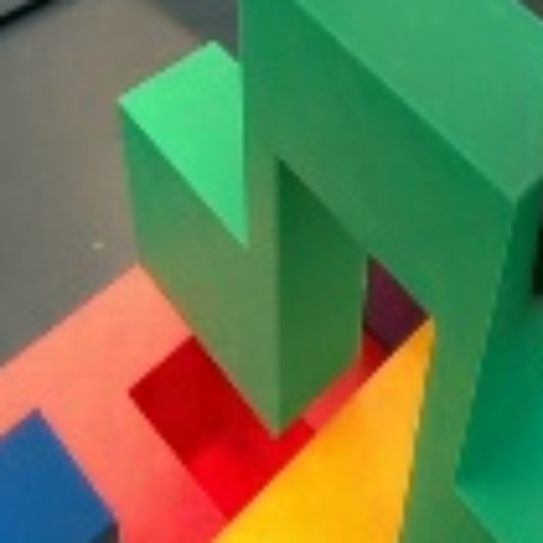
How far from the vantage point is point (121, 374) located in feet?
0.86

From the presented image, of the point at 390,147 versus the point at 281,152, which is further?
the point at 281,152

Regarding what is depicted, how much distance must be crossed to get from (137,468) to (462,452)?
0.423 ft

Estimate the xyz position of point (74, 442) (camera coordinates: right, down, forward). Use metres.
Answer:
(-0.057, 0.038, 0.248)

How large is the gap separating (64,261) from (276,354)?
0.21 meters

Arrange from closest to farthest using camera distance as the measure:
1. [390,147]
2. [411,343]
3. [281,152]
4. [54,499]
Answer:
[390,147], [281,152], [54,499], [411,343]

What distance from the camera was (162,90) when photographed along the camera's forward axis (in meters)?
0.20

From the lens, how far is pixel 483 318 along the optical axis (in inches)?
4.63

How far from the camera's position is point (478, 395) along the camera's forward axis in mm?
128

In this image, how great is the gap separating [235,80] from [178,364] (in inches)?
3.61

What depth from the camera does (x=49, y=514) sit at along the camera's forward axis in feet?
0.56

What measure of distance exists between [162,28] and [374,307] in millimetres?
252

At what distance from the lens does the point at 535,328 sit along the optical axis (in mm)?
131

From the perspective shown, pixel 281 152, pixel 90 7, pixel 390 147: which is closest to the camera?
pixel 390 147

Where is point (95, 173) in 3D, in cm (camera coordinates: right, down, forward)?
(-8.2, -3.5, 39.9)

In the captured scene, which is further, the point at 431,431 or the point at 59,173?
the point at 59,173

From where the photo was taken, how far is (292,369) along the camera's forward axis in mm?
190

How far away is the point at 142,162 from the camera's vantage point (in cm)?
20.0

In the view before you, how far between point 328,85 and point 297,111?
1.1cm

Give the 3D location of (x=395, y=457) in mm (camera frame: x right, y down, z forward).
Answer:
(32, 36, 206)

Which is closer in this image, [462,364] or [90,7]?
[462,364]

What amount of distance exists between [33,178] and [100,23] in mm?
103

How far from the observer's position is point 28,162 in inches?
15.92
